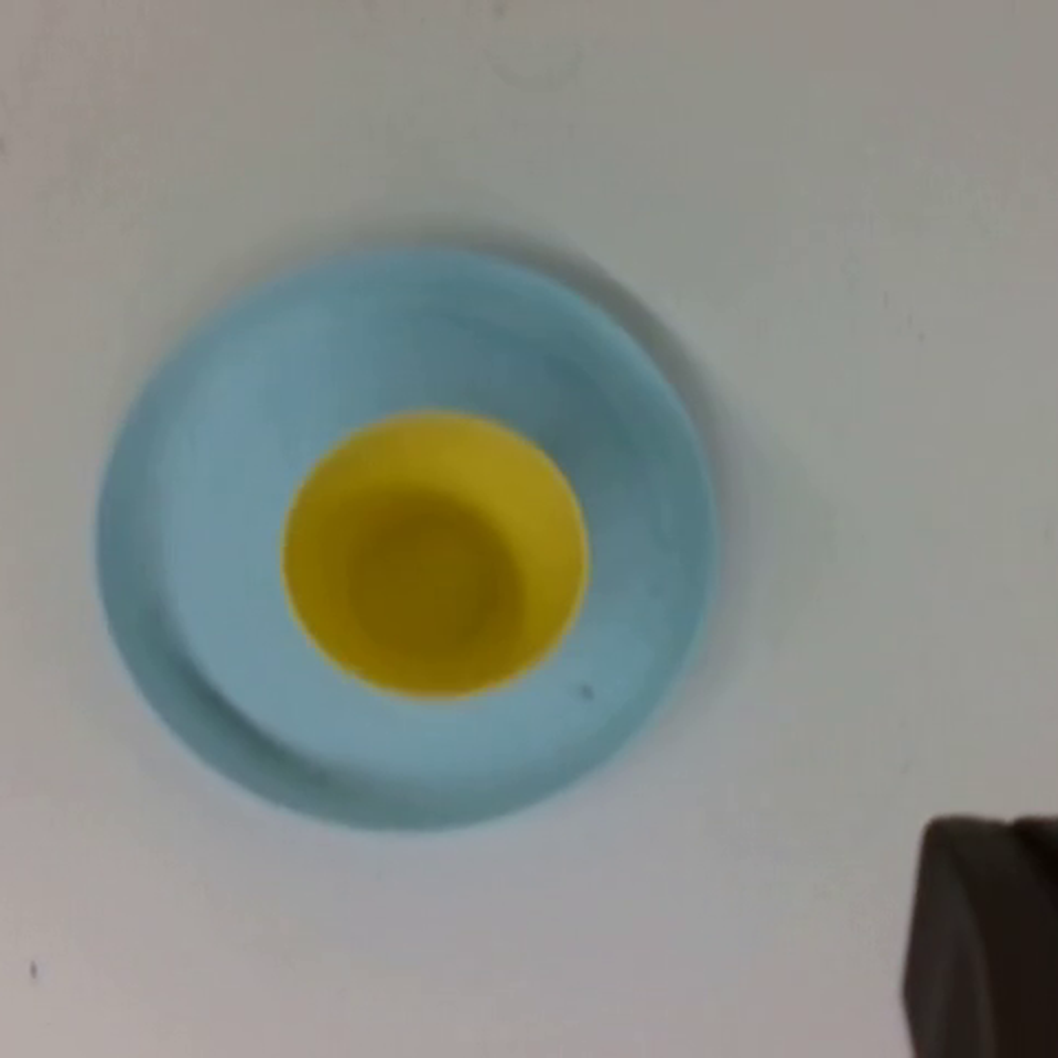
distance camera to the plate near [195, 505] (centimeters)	40.3
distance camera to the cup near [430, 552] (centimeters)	40.4
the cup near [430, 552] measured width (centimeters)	9.2
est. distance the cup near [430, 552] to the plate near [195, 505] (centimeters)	7.3
